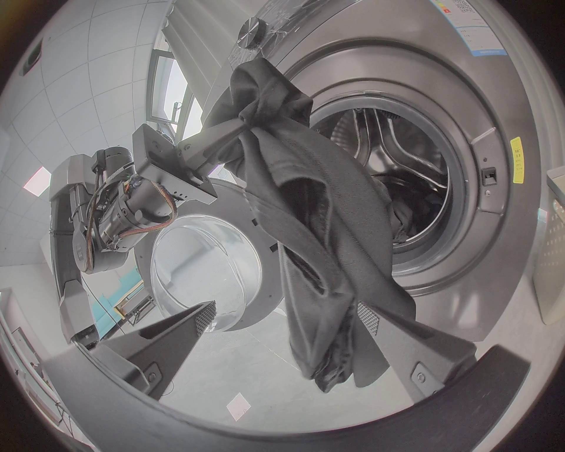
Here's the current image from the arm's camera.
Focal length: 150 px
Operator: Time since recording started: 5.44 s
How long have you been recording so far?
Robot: 5.44 s
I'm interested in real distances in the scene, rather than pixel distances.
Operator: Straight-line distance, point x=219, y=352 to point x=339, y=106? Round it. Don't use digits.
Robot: One hundred three centimetres.
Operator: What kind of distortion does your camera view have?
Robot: Strong fisheye distortion
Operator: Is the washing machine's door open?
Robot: Yes, the round door is swung open.
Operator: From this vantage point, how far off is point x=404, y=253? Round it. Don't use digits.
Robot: Twenty-six centimetres.
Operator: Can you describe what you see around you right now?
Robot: A dark piece of fabric hangs in front of a front-loading washing machine with its round door open, and more dark cloth seems to be inside the drum. A black robot arm with visible cables is on the left, and my two gripper jaws are at the bottom. The room has pale walls and a tiled ceiling.
